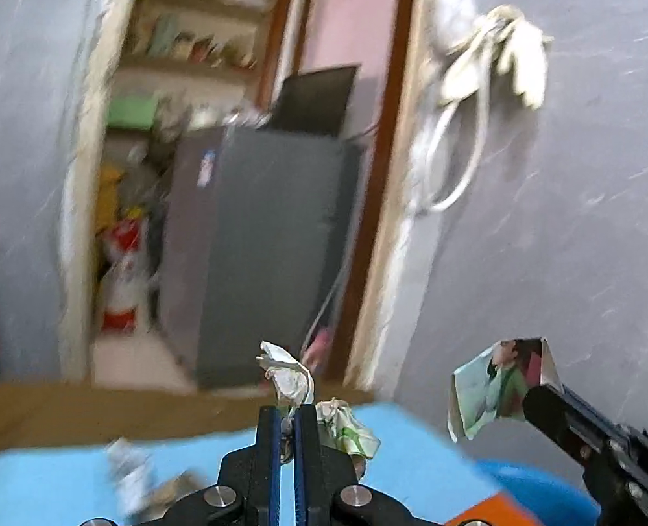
Say the depth of the spot at (x=75, y=478).
Options: 9.8 cm | 19.5 cm
19.5 cm
Which is closer: the spot at (x=579, y=419), the spot at (x=596, y=469)?
Options: the spot at (x=579, y=419) | the spot at (x=596, y=469)
the spot at (x=596, y=469)
depth from camera for the spot at (x=112, y=43)
Options: 81.2 cm | 36.7 cm | 54.6 cm
54.6 cm
Find which of the spot at (x=39, y=347) and the spot at (x=396, y=299) lies farther from the camera.
Options: the spot at (x=396, y=299) | the spot at (x=39, y=347)
the spot at (x=396, y=299)
